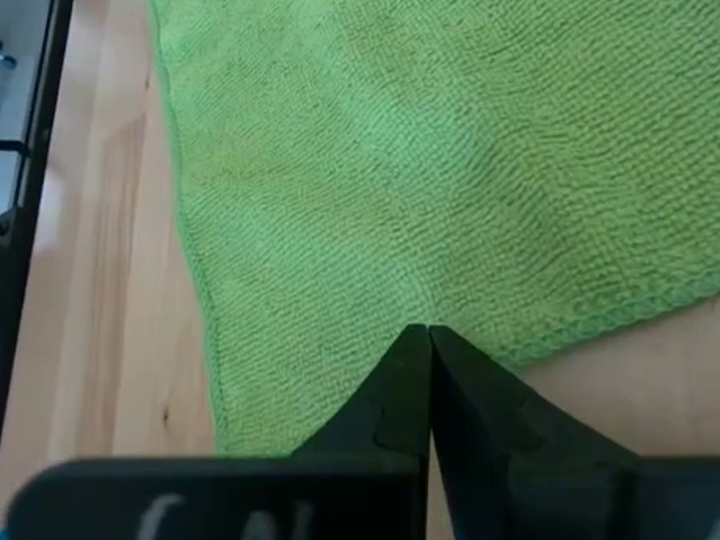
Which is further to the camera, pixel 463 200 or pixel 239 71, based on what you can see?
pixel 239 71

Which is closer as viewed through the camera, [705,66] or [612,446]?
[612,446]

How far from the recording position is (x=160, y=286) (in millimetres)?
176

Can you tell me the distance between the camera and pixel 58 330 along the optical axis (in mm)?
211

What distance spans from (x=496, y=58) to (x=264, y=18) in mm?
89

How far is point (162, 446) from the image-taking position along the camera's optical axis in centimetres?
16.0

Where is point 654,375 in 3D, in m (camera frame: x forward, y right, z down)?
(0.085, 0.051, 0.018)

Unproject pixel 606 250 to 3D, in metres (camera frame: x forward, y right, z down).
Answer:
(0.092, 0.046, -0.004)

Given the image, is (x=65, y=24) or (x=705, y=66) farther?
(x=65, y=24)

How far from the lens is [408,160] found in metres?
0.123

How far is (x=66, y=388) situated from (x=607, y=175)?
0.653 feet

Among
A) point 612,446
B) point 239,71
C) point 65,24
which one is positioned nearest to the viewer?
point 612,446

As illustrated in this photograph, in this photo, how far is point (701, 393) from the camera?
0.264 feet

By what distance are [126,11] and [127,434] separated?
0.599ft

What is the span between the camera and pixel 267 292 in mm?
144

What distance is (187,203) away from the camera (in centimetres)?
17.3

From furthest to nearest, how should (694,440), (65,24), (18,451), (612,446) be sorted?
(65,24) > (18,451) > (694,440) > (612,446)

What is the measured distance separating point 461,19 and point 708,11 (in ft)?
0.174

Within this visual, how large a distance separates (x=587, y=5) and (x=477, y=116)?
0.105ft

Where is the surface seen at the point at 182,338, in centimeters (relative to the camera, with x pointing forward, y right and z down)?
(16.4, -5.5, 2.1)

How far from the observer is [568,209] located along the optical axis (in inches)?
3.82

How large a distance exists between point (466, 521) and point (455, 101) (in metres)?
0.088

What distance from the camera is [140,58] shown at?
0.215 meters
